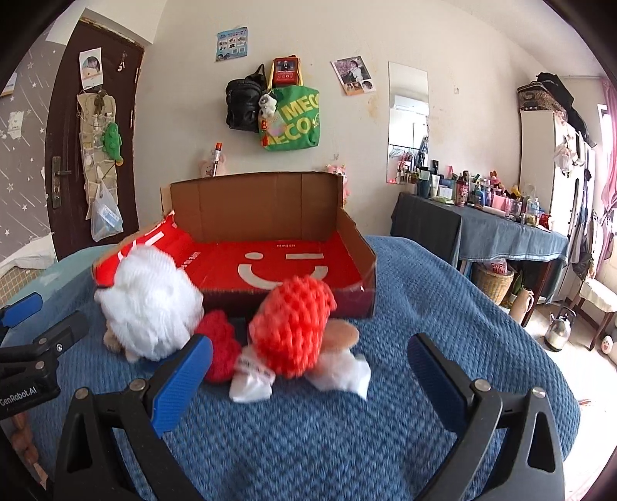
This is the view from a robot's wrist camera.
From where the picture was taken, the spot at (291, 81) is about 1.011 metres away.
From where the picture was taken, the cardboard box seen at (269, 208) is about 0.446 metres away.
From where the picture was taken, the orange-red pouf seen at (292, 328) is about 0.162 metres away.
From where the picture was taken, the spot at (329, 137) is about 1.256 metres away.
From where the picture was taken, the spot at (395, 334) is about 0.222 metres away.
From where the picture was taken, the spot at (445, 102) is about 1.135 metres away.
